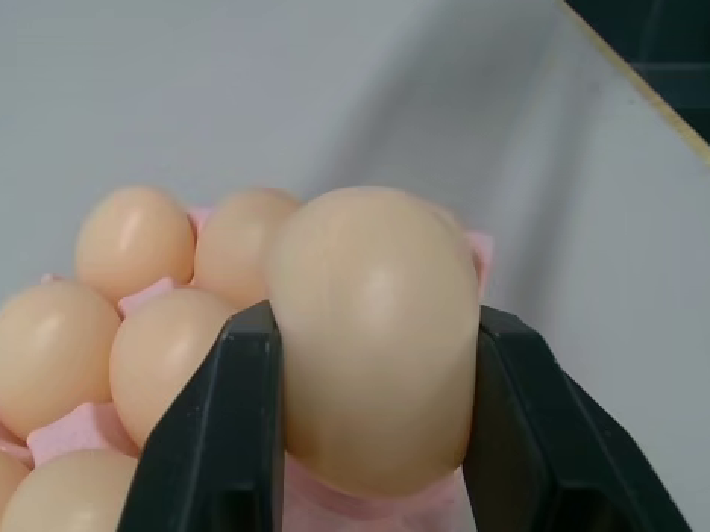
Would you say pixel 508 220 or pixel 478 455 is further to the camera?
pixel 508 220

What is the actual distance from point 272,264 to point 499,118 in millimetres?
207

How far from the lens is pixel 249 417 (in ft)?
0.217

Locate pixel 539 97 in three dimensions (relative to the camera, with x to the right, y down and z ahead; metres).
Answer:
(0.083, -0.076, 0.280)

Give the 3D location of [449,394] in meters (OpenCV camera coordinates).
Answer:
(0.013, 0.018, 0.082)

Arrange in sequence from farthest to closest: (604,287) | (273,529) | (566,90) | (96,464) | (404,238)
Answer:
(566,90)
(604,287)
(96,464)
(404,238)
(273,529)

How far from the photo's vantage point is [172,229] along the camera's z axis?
0.181m

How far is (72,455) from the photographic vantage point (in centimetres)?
11.6

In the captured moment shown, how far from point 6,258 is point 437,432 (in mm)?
221

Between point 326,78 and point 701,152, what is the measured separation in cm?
17.3

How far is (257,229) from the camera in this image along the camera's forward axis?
6.57 inches

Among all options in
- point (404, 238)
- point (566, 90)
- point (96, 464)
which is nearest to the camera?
point (404, 238)

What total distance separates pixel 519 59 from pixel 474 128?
63 millimetres

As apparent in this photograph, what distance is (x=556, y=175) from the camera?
0.241 m

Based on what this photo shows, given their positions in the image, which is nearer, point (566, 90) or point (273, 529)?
point (273, 529)

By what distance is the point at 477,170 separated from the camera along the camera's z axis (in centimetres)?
24.8

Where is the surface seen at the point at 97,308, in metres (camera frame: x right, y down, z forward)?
(-0.069, 0.011, 0.156)

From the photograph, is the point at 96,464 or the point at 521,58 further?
the point at 521,58

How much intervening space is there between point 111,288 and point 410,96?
0.595ft

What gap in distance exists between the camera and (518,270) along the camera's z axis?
207mm

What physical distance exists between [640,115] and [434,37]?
122 mm

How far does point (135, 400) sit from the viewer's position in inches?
5.05

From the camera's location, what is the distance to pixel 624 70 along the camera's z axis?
28.9 cm
